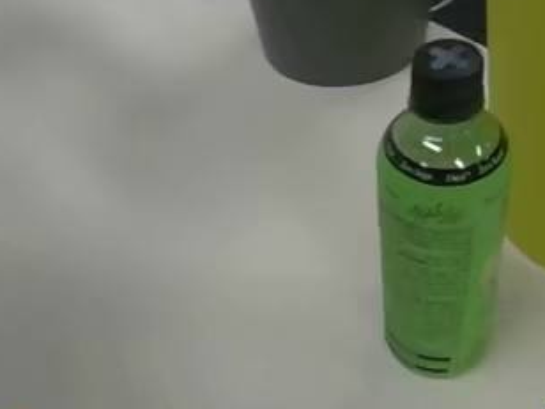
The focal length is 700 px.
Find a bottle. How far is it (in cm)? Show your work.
Pixel: (443, 177)
Endpoints: (379, 208), (505, 208)
Apparent size = 505 − 379 = 126 px
Actual size ≈ 5.8 cm
Distance = focal length × actual size / apparent size = 700 × 5.8 / 126 = 32.2 cm
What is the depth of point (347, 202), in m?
0.526
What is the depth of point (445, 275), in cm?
34.1
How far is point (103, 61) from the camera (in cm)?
69.8
